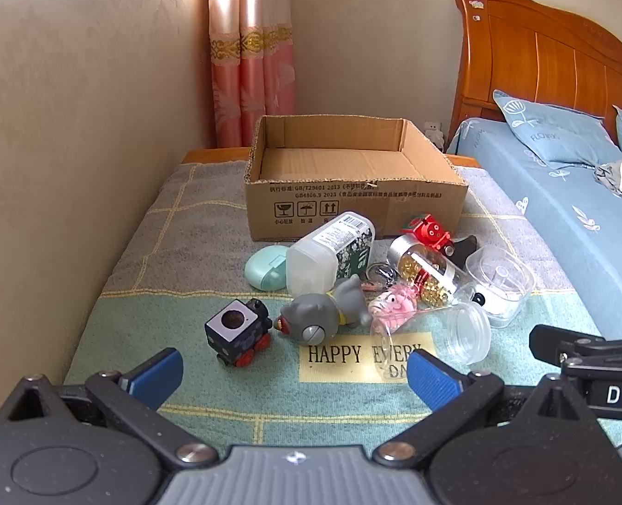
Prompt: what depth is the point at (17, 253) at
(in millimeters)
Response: 204

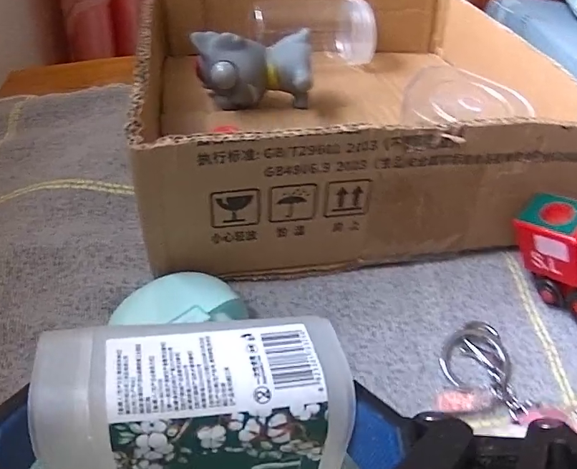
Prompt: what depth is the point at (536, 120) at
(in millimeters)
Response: 222

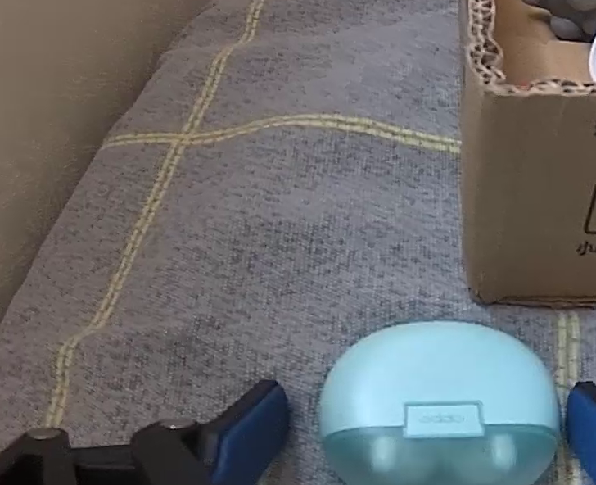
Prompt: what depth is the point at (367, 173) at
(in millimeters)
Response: 213

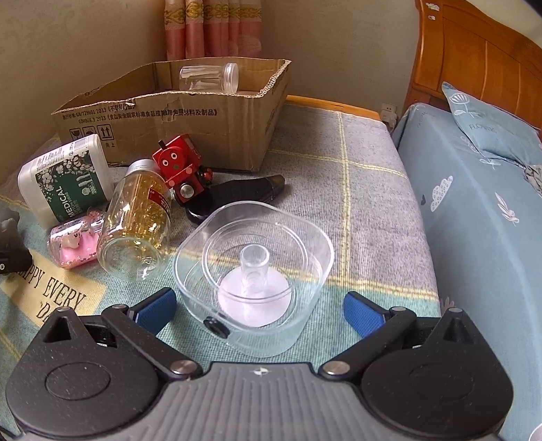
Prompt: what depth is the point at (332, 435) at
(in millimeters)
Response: 34

